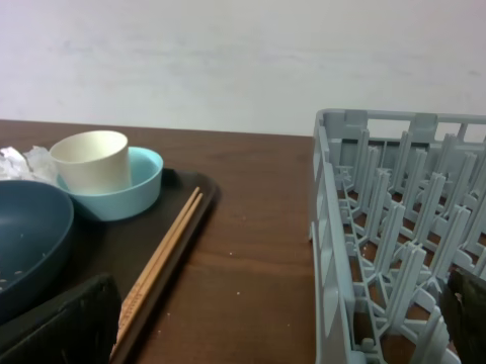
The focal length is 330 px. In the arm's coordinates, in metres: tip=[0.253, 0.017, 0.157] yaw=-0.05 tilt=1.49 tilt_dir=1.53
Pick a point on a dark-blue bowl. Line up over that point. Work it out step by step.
Dark-blue bowl: at (13, 213)
Going straight down, the gripper lands: below the picture
Error right in the picture ≈ -0.293 m
Error up in the picture ≈ 0.228 m
Picture right, in the arm's axes = (cos(yaw), sin(yaw)) = (cos(-0.05), sin(-0.05)) = (0.999, -0.050)
Picture up, in the arm's axes = (-sin(yaw), cos(yaw)) = (0.050, 0.999)
Move = error right × picture right + error up × picture up = -0.293 × (0.999, -0.050) + 0.228 × (0.050, 0.999) = (-0.281, 0.242) m
Goal = tip + move = (0.253, 0.017) + (-0.281, 0.242) = (-0.028, 0.259) m
Length of the move = √((-0.281)² + 0.242²) = 0.371 m
Lined up before moving (within 0.02 m)? 0.371 ≥ 0.02, so no
